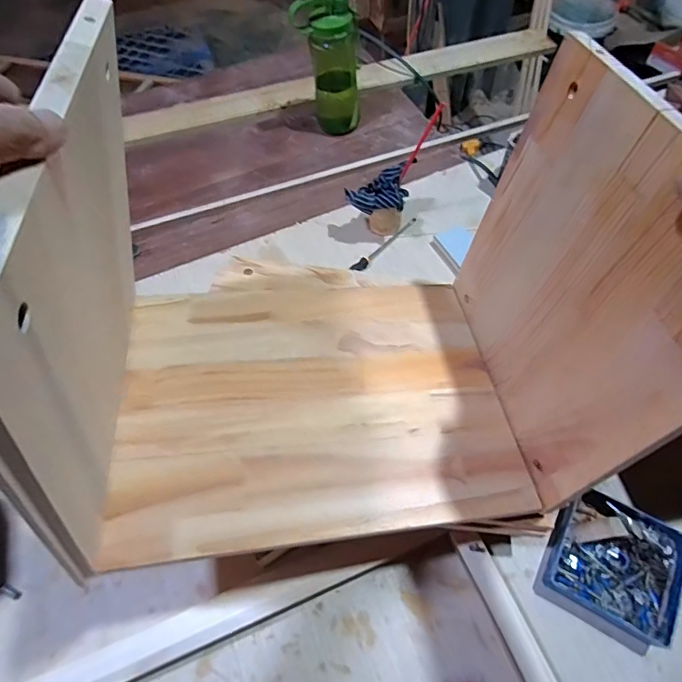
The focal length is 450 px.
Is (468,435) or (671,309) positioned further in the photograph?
(468,435)

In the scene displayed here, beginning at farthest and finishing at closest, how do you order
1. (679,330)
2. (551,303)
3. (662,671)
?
(662,671)
(551,303)
(679,330)

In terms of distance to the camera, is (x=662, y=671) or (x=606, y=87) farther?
(x=662, y=671)

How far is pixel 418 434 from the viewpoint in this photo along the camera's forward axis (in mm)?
533

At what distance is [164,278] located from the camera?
0.86m

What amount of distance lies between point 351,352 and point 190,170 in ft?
2.19

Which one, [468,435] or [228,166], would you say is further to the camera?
[228,166]

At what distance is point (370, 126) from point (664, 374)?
887mm

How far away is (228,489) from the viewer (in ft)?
1.55

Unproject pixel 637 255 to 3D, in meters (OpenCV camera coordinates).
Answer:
(0.238, -0.069, 0.360)

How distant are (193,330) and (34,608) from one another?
1.370 feet

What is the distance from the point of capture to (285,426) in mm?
525

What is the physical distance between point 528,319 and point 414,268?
347 millimetres

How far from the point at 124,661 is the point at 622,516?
25.00 inches

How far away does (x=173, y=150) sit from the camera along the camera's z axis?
1.02 metres

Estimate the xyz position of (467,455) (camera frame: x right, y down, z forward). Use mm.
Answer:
(147, 133, 520)

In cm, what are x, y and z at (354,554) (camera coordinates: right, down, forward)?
(1.7, 27.8, 58.5)

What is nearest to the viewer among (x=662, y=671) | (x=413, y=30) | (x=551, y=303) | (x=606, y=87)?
(x=606, y=87)

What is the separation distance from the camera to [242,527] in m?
0.45

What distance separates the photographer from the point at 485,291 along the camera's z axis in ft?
1.96

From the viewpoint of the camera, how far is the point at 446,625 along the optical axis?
555 mm

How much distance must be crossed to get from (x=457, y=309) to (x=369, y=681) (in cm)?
48.8

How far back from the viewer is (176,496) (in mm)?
459
